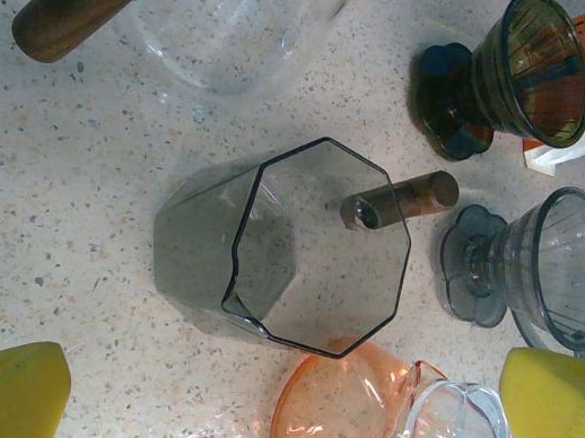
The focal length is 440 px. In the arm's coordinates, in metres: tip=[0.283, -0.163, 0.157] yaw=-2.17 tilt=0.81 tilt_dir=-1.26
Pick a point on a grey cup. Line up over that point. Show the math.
Grey cup: pixel (299, 248)
Going straight down, the gripper lands at: (123, 310)
Offset right in the picture ≈ 0.040 m
Offset up in the picture ≈ 0.028 m
Picture right, in the arm's axes = (cos(yaw), sin(yaw)) = (cos(-2.17), sin(-2.17)) = (-0.564, -0.826)
Picture up, in the arm's axes = (-sin(yaw), cos(yaw)) = (0.826, -0.564)
Move = offset right × picture right + offset up × picture up = 0.040 × (-0.564, -0.826) + 0.028 × (0.826, -0.564) = (0.001, -0.049) m
New position = tip + move = (0.283, -0.163) + (0.001, -0.049) = (0.284, -0.212) m
Length of the move = √(0.001² + (-0.049)²) = 0.049 m
Lined up to begin with (within 0.02 m)? 0.049 ≥ 0.02, so no
